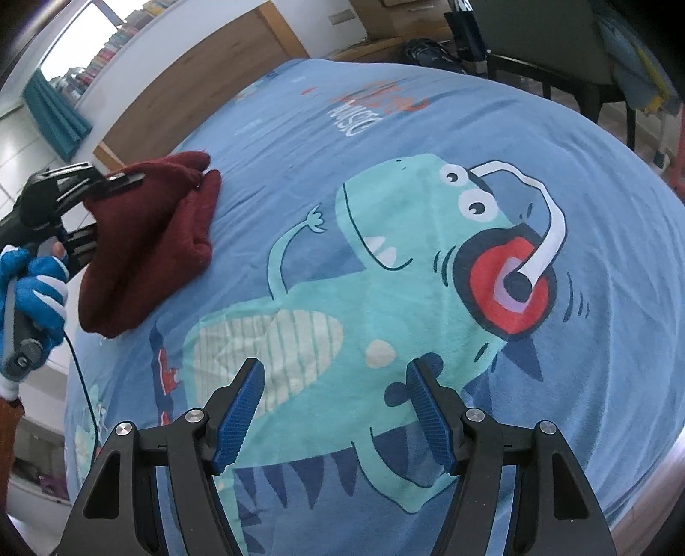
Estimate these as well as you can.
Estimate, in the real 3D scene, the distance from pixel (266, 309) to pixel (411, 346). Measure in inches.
3.9
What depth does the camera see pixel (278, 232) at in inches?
8.4
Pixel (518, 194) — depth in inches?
5.4
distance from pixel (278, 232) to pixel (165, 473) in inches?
9.2
